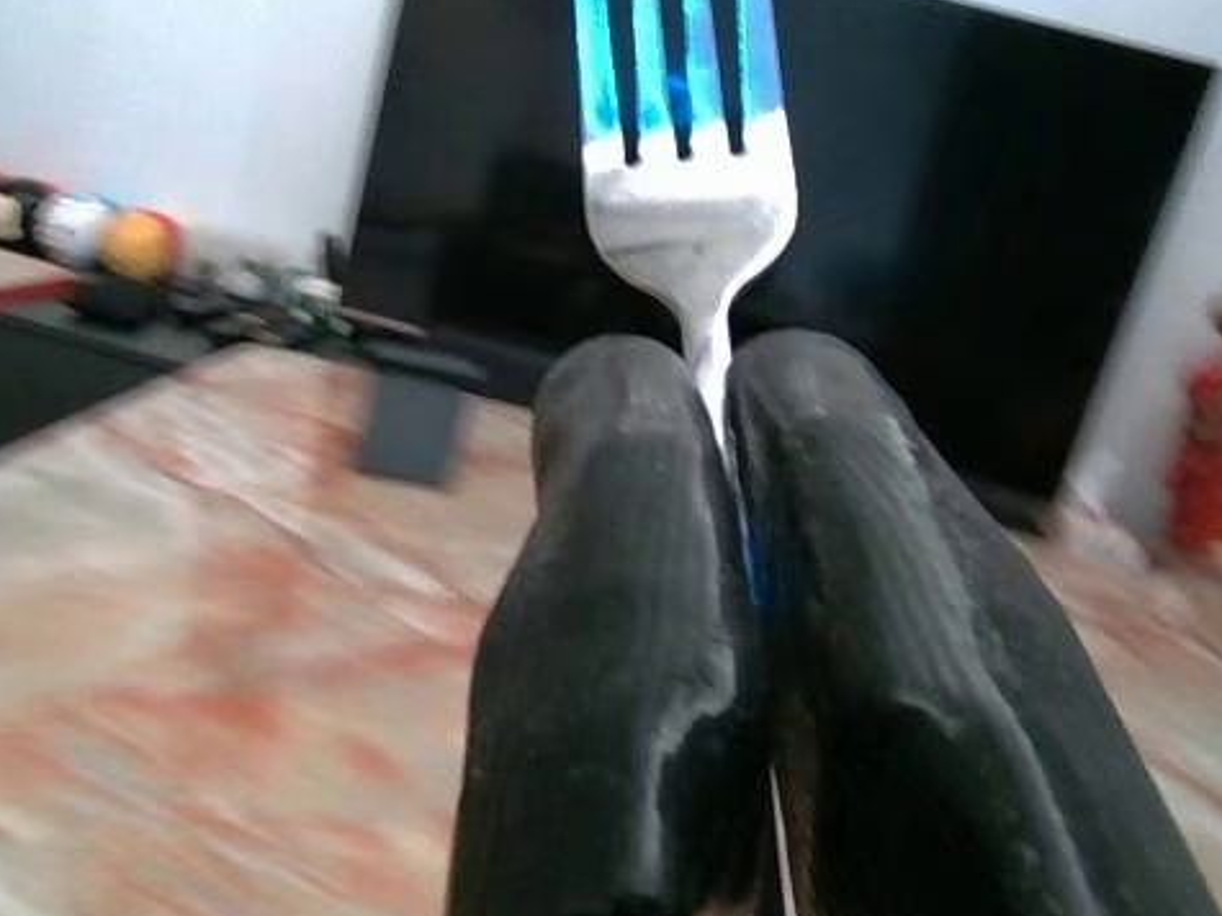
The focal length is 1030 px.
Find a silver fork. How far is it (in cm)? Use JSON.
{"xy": [698, 225], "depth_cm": 11.3}
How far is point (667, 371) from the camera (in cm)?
8.8
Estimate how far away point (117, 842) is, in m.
0.31
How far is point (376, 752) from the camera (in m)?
0.38
